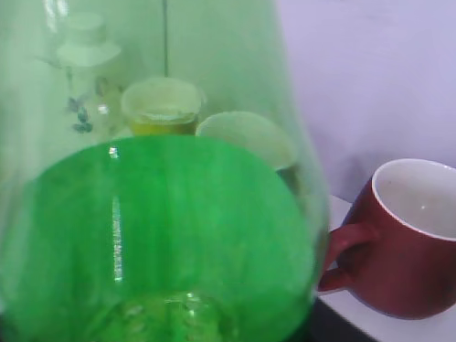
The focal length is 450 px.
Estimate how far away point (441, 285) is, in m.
0.305
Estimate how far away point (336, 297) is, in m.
0.358
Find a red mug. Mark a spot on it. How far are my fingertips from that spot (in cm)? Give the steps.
Where the fingertips would meet: pixel (162, 286), depth ≈ 12.1 cm
Red mug: pixel (393, 248), depth ≈ 29.9 cm
Ahead = object depth − fingertip depth = 29.9 − 12.1 = 17.8 cm
Right of the fingertips ≈ 15.1 cm
Down from the fingertips ≈ 1.1 cm
Distance = √(ahead² + right² + down²) = √(17.8² + 15.1² + 1.1²) = 23.4 cm
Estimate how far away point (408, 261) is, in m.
0.299
